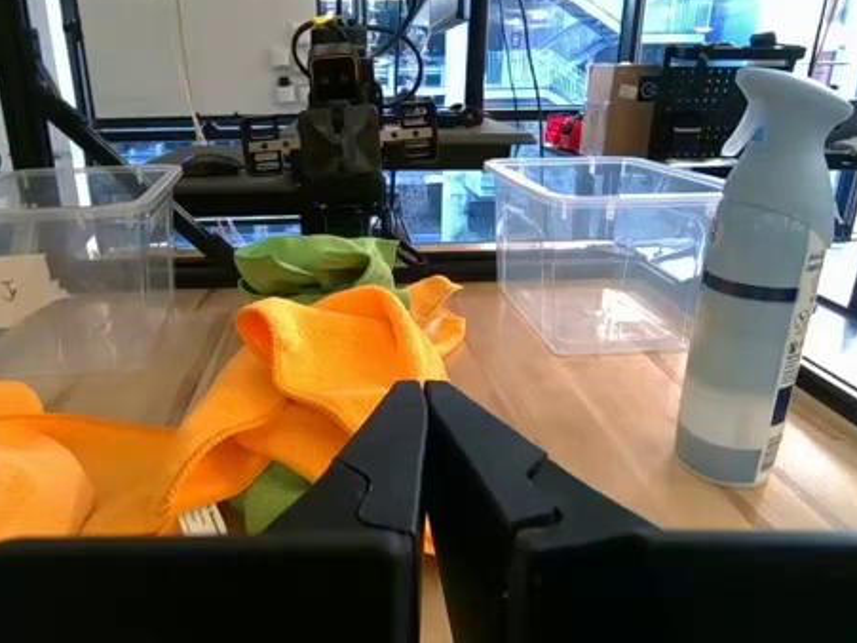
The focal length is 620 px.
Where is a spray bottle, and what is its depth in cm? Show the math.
Position in the image: (770, 233)
Opposite edges: (727, 484), (798, 76)
Span in the image = √((798 - 727)² + (484 - 76)²) = 414 px
Actual span ≈ 24.0 cm
Depth = focal length · actual span / span in the image = 620 · 24.0 / 414 = 35.9 cm
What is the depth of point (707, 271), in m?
0.363
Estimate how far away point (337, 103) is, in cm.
55.6
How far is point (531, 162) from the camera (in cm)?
75.8
